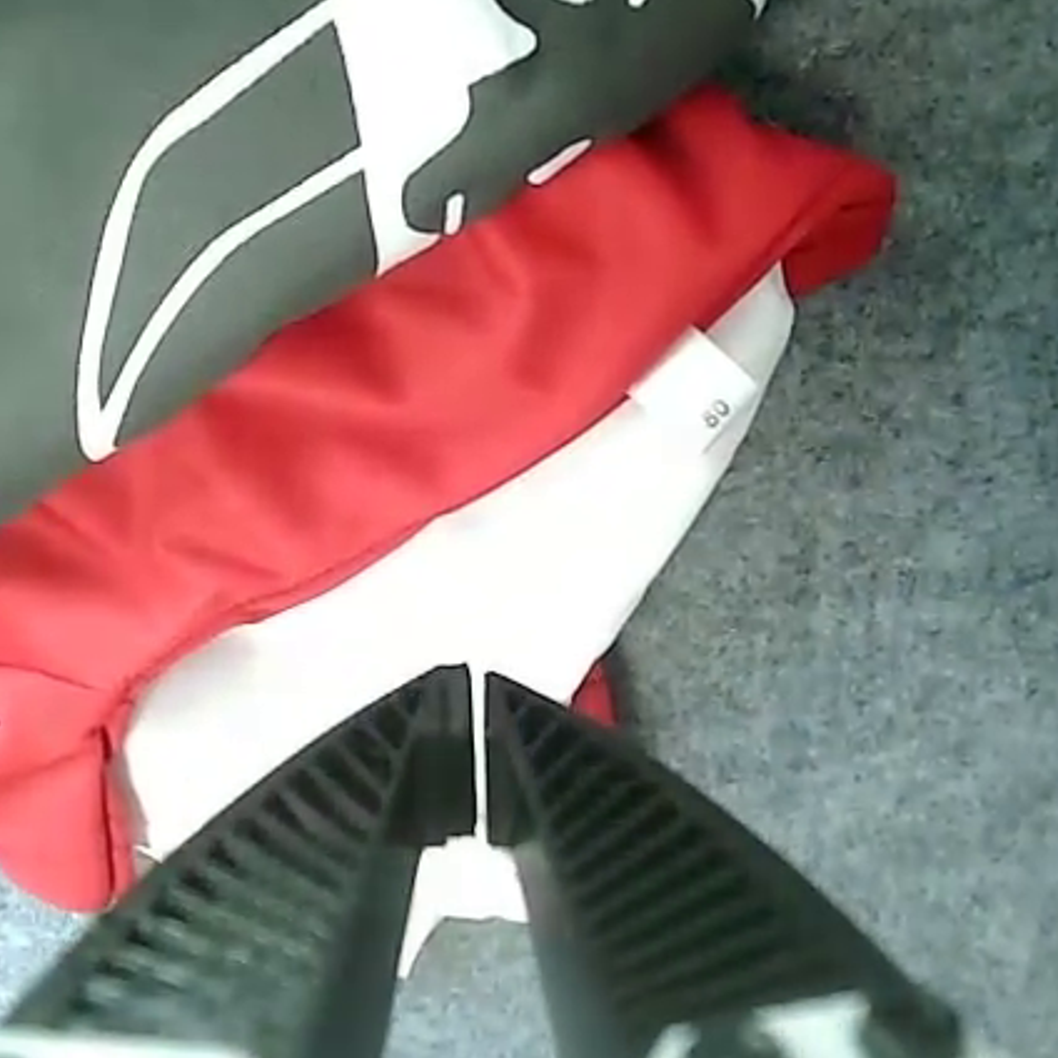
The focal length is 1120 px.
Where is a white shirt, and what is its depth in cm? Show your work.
Location: (495, 565)
Endpoints: (140, 832), (742, 439)
Apparent size = √((742 - 140)² + (832 - 439)²) = 719 px
True size ≈ 12.7 cm
Depth = focal length · true size / apparent size = 1120 · 12.7 / 719 = 19.8 cm
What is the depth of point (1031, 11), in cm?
20.8
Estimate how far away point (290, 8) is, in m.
0.158
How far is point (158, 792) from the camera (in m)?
0.200
